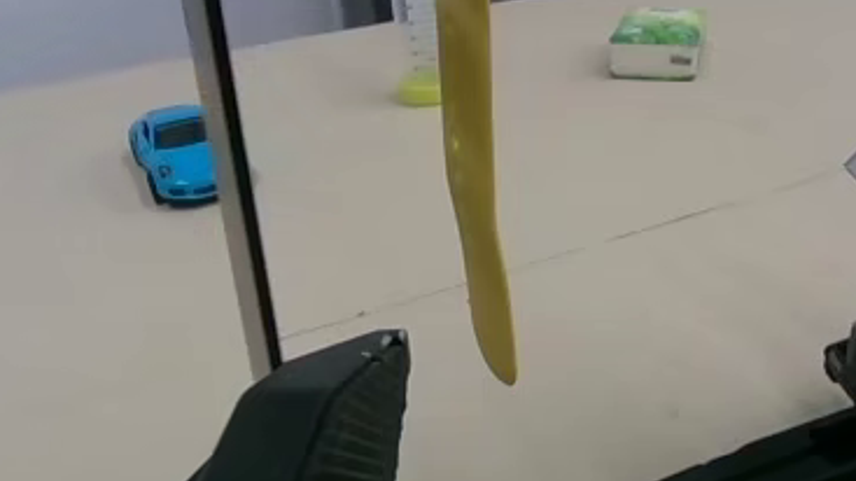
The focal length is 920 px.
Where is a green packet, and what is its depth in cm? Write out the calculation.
Pixel: (656, 40)
Opposite edges: (609, 41), (703, 46)
Span in pixels = sqrt((703 - 609)^2 + (46 - 41)^2) = 94 px
True span ≈ 5.9 cm
Distance from the camera = focal length * true span / span in pixels = 920 * 5.9 / 94 = 57.7 cm
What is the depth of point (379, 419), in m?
0.087
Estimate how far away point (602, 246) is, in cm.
38.1
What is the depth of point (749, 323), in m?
0.324
